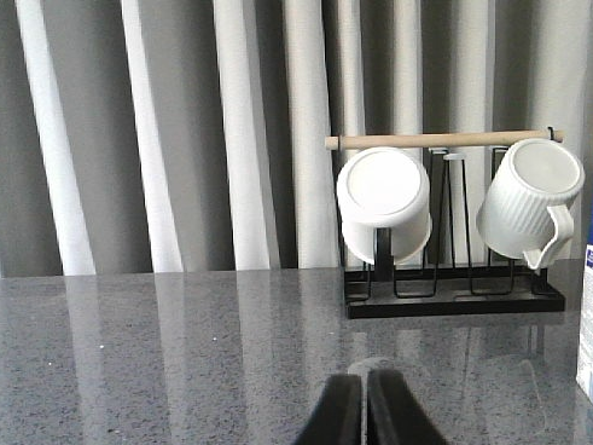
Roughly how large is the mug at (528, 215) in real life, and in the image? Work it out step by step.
True size: about 11.5 cm
Edge pixels: (509, 256), (561, 146)
Size in the image = sqrt((561 - 509)^2 + (256 - 146)^2) = 122 px
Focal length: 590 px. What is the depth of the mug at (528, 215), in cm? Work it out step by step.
Depth = focal length * true size / size in the image = 590 * 11.5 / 122 = 55.6 cm
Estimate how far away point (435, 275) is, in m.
0.66
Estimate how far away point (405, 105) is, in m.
0.71
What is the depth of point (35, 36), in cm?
67.5
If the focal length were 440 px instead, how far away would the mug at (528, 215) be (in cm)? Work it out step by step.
Depth = focal length * true size / size in the image = 440 * 11.5 / 122 = 41.5 cm
